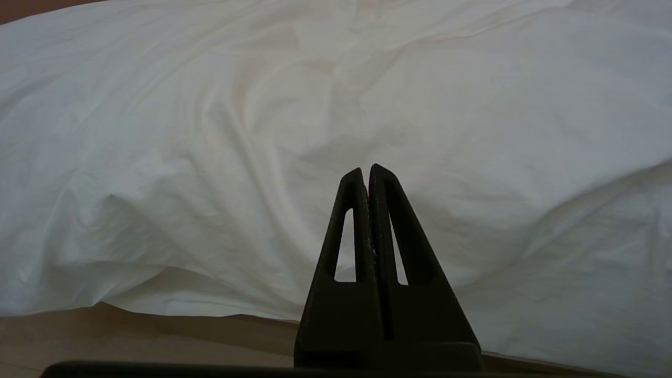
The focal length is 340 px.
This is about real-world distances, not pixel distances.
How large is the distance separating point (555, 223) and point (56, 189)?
0.45m

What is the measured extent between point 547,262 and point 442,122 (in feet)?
0.65

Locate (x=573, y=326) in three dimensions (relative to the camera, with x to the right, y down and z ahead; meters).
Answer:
(0.265, 0.150, 0.373)

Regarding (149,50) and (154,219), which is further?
(149,50)

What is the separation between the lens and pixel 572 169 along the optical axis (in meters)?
0.24

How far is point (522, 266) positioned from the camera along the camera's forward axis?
0.35 meters

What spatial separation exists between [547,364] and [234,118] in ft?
1.48

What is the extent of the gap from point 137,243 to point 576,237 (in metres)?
0.44

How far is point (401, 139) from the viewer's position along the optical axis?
0.899 feet

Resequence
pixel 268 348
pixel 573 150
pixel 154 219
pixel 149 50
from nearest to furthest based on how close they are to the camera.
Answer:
1. pixel 573 150
2. pixel 154 219
3. pixel 149 50
4. pixel 268 348

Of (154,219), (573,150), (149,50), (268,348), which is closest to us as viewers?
(573,150)

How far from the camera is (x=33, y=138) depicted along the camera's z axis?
0.36 meters

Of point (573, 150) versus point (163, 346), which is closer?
point (573, 150)

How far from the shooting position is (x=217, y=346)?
766mm

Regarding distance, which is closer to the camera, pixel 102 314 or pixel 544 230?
pixel 544 230

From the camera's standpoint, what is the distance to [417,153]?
0.879ft

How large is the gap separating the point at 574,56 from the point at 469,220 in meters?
0.17

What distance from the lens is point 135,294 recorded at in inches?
19.15

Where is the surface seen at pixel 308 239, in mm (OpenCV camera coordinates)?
(-23, 41, 294)

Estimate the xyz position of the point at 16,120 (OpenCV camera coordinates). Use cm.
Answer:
(-35.7, -7.9, 37.7)

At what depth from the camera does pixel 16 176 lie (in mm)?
367

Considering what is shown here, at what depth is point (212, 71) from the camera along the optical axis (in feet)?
1.10

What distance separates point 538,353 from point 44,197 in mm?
568
